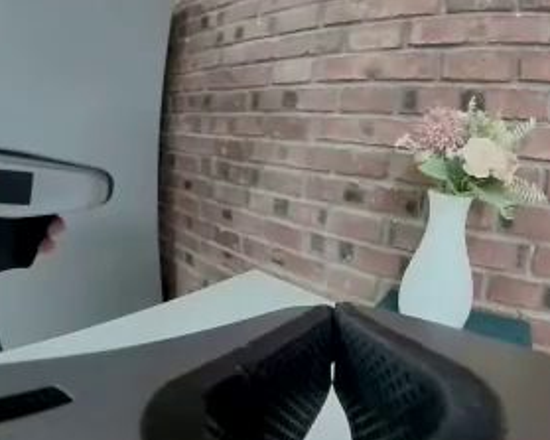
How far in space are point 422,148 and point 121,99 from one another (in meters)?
0.78

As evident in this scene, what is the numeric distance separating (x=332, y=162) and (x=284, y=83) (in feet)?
0.70

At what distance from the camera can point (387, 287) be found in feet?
1.79

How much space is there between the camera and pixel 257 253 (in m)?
0.77

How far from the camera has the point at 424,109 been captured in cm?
43.1

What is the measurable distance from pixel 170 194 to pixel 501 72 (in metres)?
0.98

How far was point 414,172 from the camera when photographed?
1.535 feet

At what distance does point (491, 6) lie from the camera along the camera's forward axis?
12.42 inches

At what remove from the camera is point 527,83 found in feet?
1.04

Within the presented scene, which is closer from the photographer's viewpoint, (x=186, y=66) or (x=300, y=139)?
(x=300, y=139)

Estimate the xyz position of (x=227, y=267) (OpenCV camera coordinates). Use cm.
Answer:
(-13.2, 13.3, 86.0)

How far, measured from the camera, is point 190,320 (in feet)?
1.84

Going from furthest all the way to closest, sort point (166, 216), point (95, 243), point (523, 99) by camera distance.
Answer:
point (166, 216)
point (95, 243)
point (523, 99)

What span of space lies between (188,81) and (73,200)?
796 millimetres

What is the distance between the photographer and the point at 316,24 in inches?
20.99

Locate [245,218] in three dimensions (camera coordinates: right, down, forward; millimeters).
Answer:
(-75, -4, 773)

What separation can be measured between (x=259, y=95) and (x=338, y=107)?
222mm

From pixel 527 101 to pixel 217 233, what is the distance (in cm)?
78.7

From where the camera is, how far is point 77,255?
770 mm

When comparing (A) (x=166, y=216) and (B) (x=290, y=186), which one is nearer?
(B) (x=290, y=186)

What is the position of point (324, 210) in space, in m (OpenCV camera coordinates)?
(0.100, -0.019, 0.607)

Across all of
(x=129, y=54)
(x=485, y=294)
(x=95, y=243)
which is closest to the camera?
(x=485, y=294)

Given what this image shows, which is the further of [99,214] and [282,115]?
[99,214]
